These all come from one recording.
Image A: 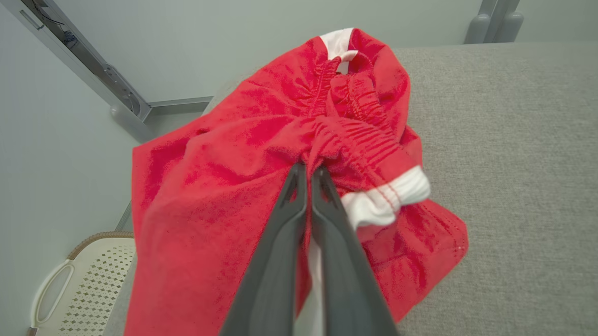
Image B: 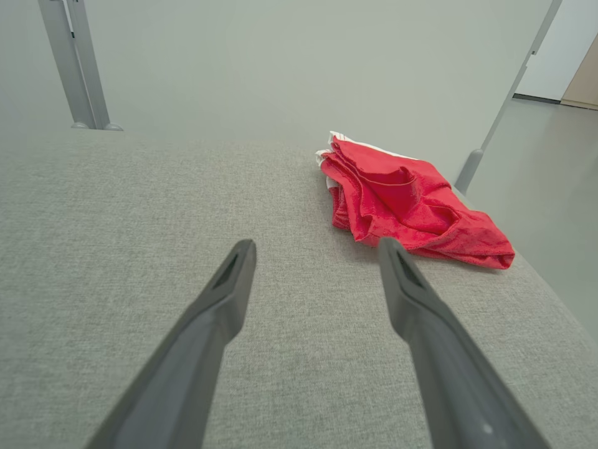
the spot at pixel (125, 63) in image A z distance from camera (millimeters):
735
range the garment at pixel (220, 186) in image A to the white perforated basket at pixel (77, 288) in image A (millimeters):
582
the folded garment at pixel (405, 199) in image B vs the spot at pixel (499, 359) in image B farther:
folded garment at pixel (405, 199) in image B
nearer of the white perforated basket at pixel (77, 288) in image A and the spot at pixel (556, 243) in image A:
spot at pixel (556, 243) in image A
